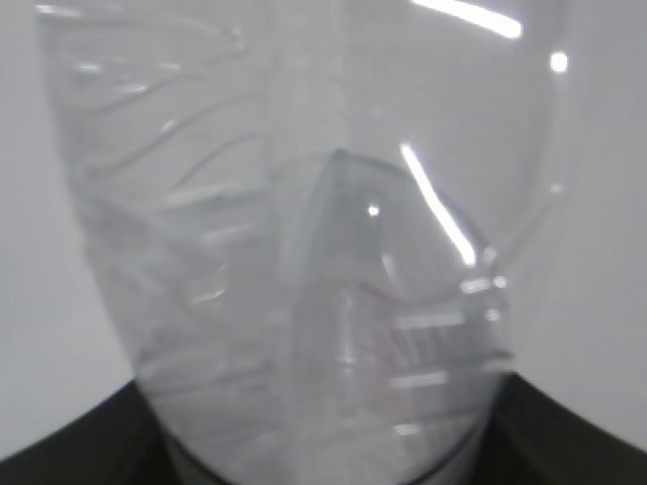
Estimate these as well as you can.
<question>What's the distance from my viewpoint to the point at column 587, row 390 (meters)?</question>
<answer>0.295 meters</answer>
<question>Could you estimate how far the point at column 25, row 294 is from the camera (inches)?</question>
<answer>11.8 inches</answer>
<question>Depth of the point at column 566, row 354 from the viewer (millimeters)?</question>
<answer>297 millimeters</answer>
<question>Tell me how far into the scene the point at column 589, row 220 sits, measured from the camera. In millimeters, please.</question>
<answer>310 millimeters</answer>
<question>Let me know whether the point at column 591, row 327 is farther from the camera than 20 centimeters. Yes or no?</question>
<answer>yes</answer>
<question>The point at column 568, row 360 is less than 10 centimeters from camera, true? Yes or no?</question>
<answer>no</answer>
